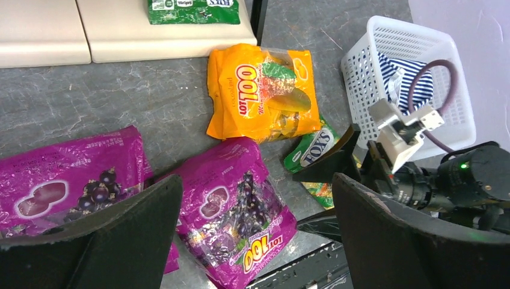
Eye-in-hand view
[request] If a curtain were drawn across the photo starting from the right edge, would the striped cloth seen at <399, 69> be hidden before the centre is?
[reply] Yes.
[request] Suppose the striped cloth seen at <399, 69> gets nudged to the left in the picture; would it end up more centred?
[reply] Yes.
